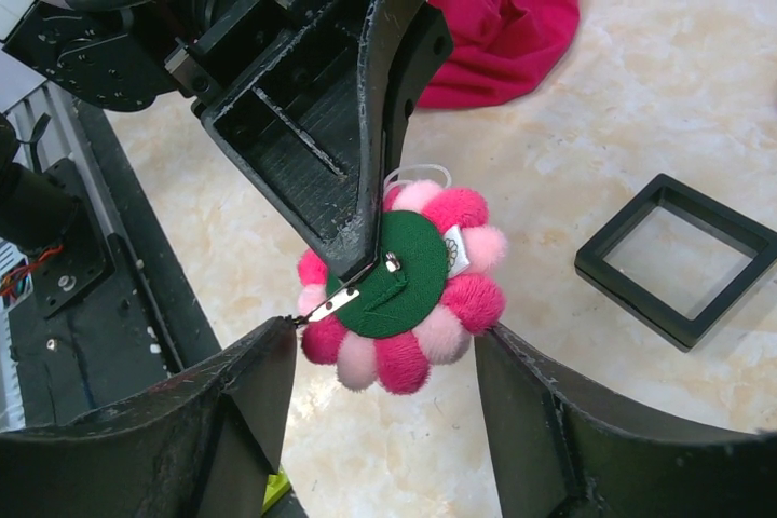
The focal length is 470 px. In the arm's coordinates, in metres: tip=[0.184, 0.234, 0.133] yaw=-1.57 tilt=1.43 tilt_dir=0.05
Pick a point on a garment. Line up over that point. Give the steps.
Garment: at (513, 35)
Where the gripper would land: (381, 326)
Offset right in the picture ≈ 0.067 m
Offset up in the picture ≈ 0.259 m
Picture right, in the arm's axes = (cos(yaw), sin(yaw)) = (cos(-1.57), sin(-1.57)) = (0.001, -1.000)
Picture up, in the arm's axes = (-sin(yaw), cos(yaw)) = (1.000, 0.001)
Move = offset right × picture right + offset up × picture up = 0.067 × (0.001, -1.000) + 0.259 × (1.000, 0.001) = (0.259, -0.067) m
Target = tip + move = (0.184, 0.234) + (0.259, -0.067) = (0.443, 0.167) m
Length of the move = √(0.259² + (-0.067)²) = 0.268 m
Lined up to begin with (within 0.02 m)? 0.268 ≥ 0.02, so no
